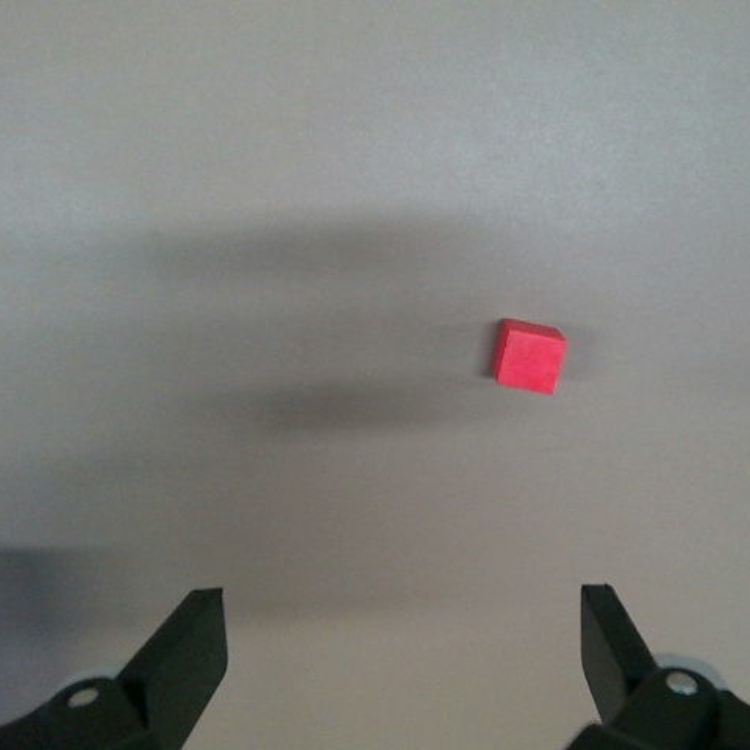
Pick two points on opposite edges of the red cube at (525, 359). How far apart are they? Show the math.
Real size ≈ 4.0 cm
Edges: (519, 388), (533, 324)
Apparent size = √((533 - 519)² + (388 - 324)²) = 66 px
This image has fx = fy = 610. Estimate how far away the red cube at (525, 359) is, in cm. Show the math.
Depth = focal length × real size / apparent size = 610 × 4.0 / 66 = 37.0 cm
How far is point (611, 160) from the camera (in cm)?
35.9
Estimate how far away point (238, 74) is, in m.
0.344
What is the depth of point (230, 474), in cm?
41.4
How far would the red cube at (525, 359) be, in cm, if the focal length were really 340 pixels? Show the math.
Depth = focal length × real size / apparent size = 340 × 4.0 / 66 = 20.6 cm
